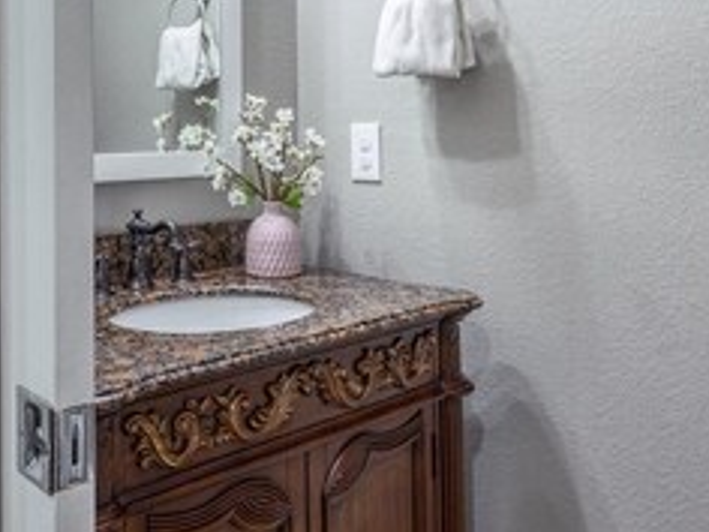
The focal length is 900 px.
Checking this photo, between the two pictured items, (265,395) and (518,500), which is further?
(518,500)

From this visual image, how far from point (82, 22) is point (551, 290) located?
1281mm

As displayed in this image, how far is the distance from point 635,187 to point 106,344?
0.96 m

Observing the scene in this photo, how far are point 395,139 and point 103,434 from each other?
1.06 metres

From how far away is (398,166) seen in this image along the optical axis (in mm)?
2023

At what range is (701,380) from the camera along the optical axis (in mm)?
1679

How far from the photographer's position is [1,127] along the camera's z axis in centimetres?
77

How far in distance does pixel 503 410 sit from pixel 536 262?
320 millimetres

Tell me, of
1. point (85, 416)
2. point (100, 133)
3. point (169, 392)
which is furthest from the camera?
point (100, 133)

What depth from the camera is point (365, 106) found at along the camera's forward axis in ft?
6.76

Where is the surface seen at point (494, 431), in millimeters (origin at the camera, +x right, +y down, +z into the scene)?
(267, 322, 1989)

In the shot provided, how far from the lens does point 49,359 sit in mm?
758

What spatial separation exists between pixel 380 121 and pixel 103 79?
0.62 metres

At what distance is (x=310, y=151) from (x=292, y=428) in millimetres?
727

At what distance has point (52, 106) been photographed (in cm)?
73

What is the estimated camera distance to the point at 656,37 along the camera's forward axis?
1.63 metres

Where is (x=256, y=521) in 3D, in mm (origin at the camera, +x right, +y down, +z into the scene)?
(-156, 373, 1417)

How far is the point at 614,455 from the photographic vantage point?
1813mm

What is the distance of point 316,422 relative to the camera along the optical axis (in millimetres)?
1513

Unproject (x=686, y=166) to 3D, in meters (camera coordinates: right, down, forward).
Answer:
(0.55, -0.18, 1.64)

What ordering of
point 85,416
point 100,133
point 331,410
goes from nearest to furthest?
point 85,416 → point 331,410 → point 100,133

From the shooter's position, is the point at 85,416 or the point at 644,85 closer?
the point at 85,416

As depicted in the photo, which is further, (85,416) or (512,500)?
(512,500)
